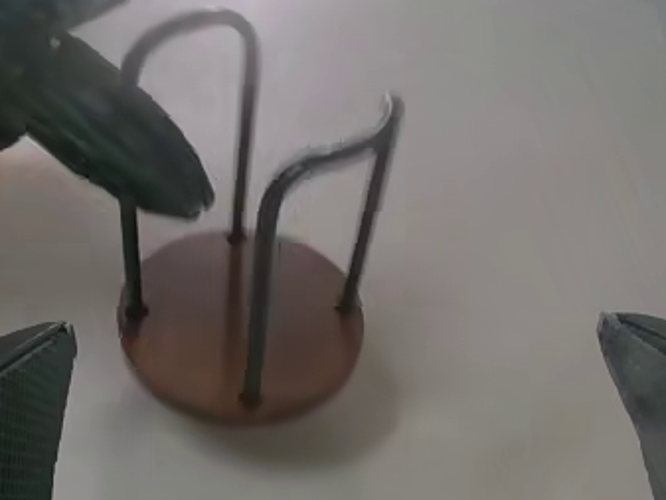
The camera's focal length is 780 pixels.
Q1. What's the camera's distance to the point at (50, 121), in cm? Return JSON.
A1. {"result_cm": 26}

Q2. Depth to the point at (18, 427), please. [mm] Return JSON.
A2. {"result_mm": 78}

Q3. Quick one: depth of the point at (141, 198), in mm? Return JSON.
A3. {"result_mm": 267}

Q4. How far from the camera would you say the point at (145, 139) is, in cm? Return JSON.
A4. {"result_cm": 26}

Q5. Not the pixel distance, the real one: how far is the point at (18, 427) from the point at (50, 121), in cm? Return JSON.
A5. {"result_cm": 20}

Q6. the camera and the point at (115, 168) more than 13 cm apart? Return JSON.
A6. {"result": true}

